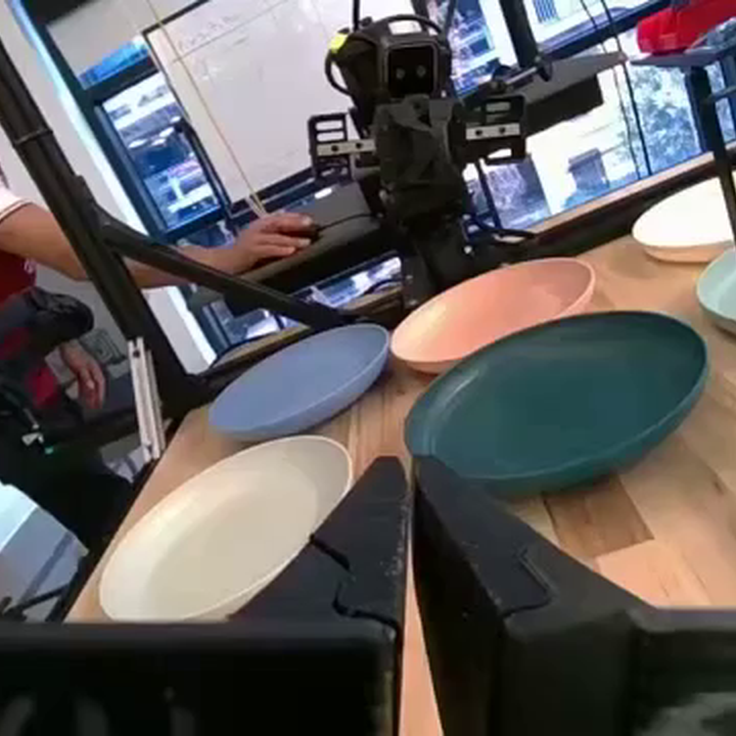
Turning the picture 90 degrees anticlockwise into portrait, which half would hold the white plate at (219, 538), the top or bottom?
bottom

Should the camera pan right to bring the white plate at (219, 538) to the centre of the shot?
no

